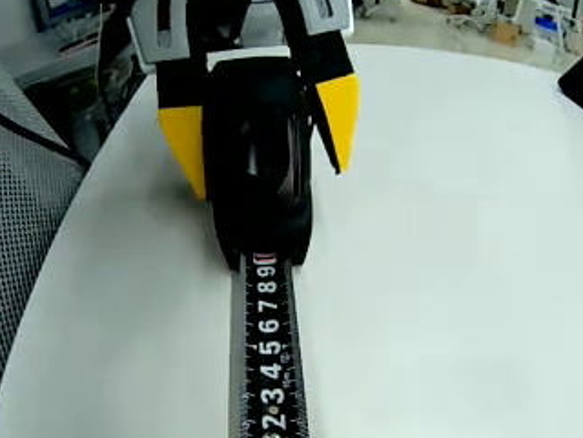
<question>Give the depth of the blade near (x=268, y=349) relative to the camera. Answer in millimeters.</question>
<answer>It's 139 mm away.</answer>
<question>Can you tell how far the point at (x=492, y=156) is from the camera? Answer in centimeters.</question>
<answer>Around 27.0 cm.</answer>
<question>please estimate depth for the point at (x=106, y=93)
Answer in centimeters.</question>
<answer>Roughly 127.7 cm from the viewpoint.</answer>
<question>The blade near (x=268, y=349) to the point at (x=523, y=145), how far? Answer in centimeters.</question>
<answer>Just about 28.3 cm.</answer>
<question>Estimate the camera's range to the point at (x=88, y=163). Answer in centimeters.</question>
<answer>Its depth is about 28.0 cm.</answer>
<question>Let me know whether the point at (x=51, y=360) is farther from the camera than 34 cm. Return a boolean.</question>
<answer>false</answer>
